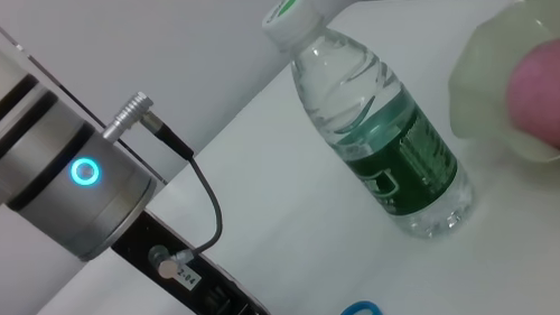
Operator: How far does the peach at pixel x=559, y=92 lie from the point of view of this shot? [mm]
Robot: 398 mm
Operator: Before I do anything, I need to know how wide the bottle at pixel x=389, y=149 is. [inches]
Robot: 2.3 in
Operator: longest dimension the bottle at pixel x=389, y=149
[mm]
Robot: 180 mm
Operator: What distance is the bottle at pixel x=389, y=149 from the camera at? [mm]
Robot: 407 mm
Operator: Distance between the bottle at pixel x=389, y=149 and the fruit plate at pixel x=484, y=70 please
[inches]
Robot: 4.5 in
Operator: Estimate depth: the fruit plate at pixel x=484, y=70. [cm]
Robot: 47.6 cm
